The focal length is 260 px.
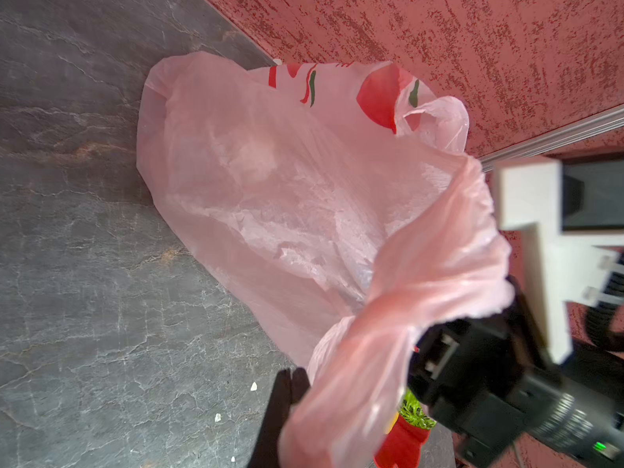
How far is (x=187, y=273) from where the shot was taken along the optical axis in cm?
27.1

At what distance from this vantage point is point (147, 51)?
0.287m

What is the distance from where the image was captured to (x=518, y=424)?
0.129 m

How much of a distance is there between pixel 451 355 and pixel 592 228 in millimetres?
82

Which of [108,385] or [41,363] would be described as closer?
[41,363]

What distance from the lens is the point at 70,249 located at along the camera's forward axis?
0.203 m

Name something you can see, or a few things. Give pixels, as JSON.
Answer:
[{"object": "pale pink plastic bag", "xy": [284, 182]}]

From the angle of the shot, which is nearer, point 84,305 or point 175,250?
point 84,305

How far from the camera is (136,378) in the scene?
0.722 feet

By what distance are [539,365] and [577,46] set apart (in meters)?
0.622

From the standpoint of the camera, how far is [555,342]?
0.142m

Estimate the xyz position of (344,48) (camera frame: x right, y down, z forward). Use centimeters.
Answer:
(5.6, -30.7, 47.5)

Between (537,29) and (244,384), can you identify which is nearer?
(244,384)

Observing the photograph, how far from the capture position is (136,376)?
0.723ft

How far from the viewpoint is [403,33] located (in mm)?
456

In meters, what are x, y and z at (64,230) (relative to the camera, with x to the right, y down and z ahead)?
(-0.204, -0.003, 0.203)

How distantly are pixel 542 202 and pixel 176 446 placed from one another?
0.315 meters

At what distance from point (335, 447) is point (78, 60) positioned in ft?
1.141
